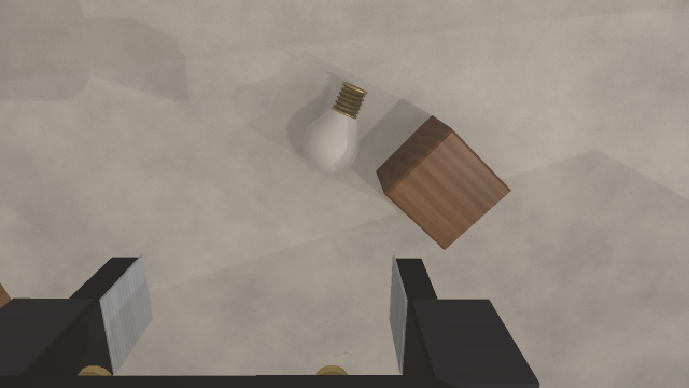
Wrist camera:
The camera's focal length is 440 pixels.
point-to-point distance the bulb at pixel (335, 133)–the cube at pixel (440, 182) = 7 cm
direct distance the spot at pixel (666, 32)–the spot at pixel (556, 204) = 13 cm
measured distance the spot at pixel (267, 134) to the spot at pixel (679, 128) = 28 cm
